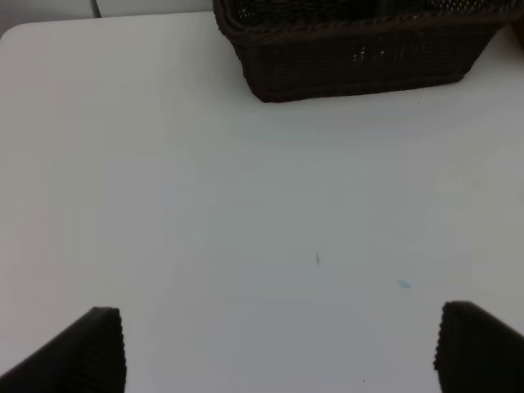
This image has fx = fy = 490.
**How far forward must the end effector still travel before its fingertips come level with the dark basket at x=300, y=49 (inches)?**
15.1 inches

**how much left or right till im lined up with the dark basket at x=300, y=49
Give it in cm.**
right by 3.1 centimetres

